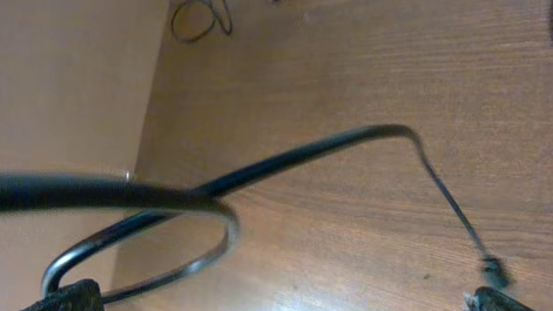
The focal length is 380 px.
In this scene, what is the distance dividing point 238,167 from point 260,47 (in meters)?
0.18

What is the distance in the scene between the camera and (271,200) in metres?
0.50

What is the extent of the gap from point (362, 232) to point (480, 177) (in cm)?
13.2

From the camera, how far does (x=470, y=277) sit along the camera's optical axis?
331 mm

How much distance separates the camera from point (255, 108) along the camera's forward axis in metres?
0.56

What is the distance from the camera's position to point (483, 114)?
35.1cm

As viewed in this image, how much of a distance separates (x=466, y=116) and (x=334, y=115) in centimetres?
15.4

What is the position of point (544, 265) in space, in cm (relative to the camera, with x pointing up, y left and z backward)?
(-8.9, -21.7, -29.7)

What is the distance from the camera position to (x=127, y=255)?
0.71m

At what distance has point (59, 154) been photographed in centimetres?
65.0

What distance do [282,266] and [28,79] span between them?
0.49 metres

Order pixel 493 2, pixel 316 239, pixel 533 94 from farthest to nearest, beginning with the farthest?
pixel 316 239, pixel 493 2, pixel 533 94

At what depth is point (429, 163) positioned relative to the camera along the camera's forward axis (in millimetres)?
376

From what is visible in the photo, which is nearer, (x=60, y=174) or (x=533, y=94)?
(x=533, y=94)

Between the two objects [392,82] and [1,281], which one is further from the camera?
[1,281]

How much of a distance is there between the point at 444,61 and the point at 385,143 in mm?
102

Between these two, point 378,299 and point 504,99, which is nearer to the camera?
point 504,99

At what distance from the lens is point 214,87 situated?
24.86 inches

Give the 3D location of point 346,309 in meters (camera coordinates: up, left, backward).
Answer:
(-0.165, -0.076, -0.403)

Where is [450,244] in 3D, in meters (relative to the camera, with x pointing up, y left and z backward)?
(-0.083, -0.162, -0.347)

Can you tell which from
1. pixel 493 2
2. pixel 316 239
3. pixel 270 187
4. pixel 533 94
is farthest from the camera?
pixel 270 187

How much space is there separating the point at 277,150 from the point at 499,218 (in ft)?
0.91

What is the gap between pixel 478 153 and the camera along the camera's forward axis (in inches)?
13.66
